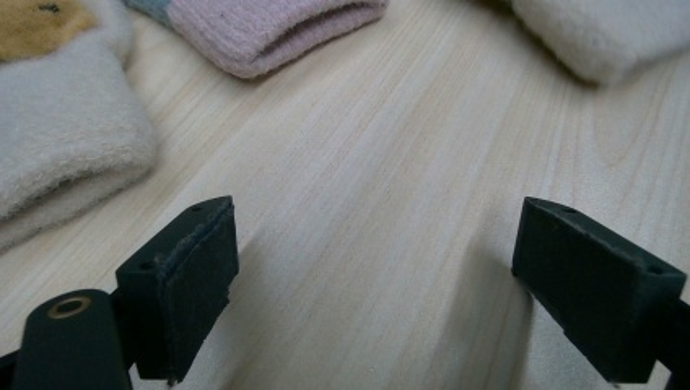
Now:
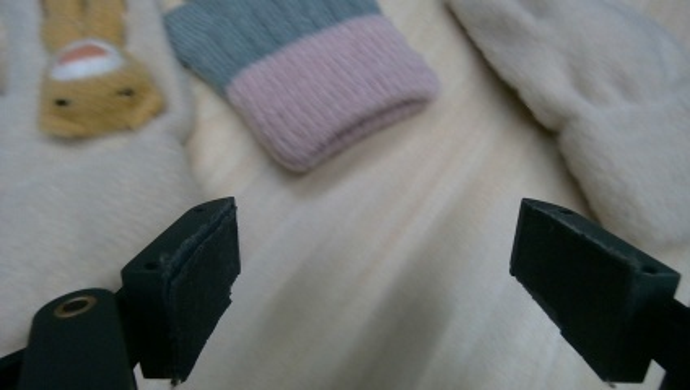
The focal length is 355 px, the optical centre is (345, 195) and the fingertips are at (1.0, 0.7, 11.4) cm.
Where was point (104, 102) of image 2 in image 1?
[24, 15]
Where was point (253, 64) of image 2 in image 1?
out of view
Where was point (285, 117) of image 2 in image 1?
[227, 17]
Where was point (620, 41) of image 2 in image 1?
out of view
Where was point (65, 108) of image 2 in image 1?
out of view
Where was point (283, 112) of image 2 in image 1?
[225, 13]
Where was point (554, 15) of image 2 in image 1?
out of view
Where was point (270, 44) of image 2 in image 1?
out of view
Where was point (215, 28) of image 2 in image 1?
out of view
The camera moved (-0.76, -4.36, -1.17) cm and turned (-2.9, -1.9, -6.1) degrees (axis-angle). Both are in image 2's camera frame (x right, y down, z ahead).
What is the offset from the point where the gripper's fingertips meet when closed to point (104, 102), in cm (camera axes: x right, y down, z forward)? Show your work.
In image 1: (24, 15)
Lens distortion: small
Without the rotation = (24, 15) rotated by (2.9, 1.9, 6.1) degrees = (57, -36)
Disparity in y = -36 - 102 = -138 px
Pixels from centre = -36 - 195 = -231 px
Depth = (focal length · move down - pixels from centre · move ahead) / disparity = (355 · (-4.36) - (-231) · (-1.17)) / (-138) = (-1547.8 - 270.27) / (-138) = -1818.07 / (-138) = 13.2 cm
Right of the camera = (x - centre x) · depth / focal length = (104 - 345) · 13.2 / 355 = -9.0 cm
Down from the camera = (y - centre y) · depth / focal length = (102 - 195) · 13.2 / 355 = -3.5 cm
Offset = (right, down, depth) - fingertips = (-9.0, -3.5, 13.2) - (1.0, 0.7, 11.4) = (-10.0, -4.2, 1.8) cm
Between the fingers? no
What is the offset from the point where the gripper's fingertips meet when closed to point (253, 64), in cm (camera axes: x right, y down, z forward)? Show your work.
In image 1: out of view, so can't triangulate
Depth ≈ 15.1 cm
Right of the camera = (x - centre x) · depth / focal length = (253 - 345) · 15.1 / 355 = -3.9 cm
Down from the camera = (y - centre y) · depth / focal length = (64 - 195) · 15.1 / 355 = -5.6 cm
Offset = (right, down, depth) - fingertips = (-3.9, -5.6, 15.1) - (1.0, 0.7, 11.4) = (-4.9, -6.3, 3.7) cm
Between the fingers? no
